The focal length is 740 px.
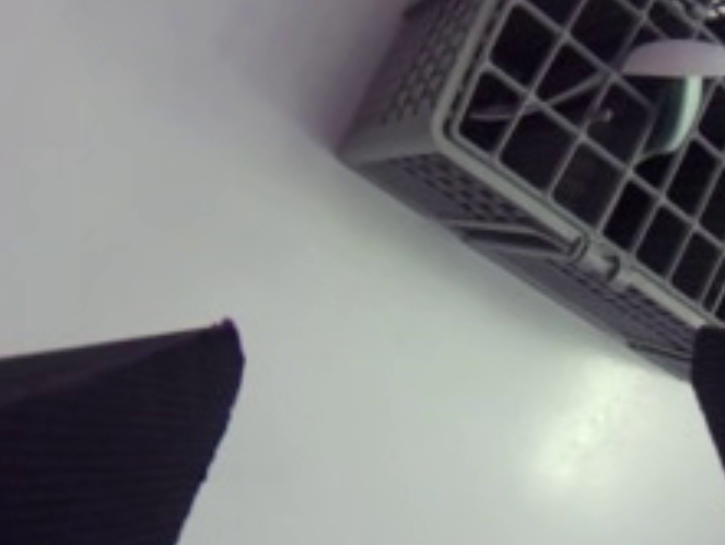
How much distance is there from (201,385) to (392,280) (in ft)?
0.651

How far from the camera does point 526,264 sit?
271 mm

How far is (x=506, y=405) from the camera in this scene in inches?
12.42

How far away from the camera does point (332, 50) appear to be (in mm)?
281

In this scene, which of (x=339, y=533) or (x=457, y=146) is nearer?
(x=457, y=146)

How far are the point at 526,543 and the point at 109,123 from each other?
0.835 feet

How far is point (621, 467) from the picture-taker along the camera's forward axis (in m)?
0.336

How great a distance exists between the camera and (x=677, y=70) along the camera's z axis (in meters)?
0.161

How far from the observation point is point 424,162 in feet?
0.640

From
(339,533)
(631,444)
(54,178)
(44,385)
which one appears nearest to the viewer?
(44,385)

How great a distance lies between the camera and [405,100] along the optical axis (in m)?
0.210

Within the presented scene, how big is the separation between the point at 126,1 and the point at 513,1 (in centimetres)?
16.0

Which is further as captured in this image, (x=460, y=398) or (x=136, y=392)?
(x=460, y=398)

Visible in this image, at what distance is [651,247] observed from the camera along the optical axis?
196mm

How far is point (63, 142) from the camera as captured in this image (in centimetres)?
25.9

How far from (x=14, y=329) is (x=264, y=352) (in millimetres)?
97

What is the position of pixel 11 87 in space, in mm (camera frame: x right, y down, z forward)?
(-133, -64, 251)

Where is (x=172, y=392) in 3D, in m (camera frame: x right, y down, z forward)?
(-0.025, 0.016, 0.093)

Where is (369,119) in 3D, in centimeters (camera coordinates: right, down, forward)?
(0.2, -5.3, 25.5)

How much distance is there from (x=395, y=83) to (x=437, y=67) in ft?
0.173

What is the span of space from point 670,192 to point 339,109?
0.445ft

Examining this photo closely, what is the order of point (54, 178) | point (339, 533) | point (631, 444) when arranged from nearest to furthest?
point (54, 178) → point (339, 533) → point (631, 444)

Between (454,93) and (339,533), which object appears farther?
(339,533)
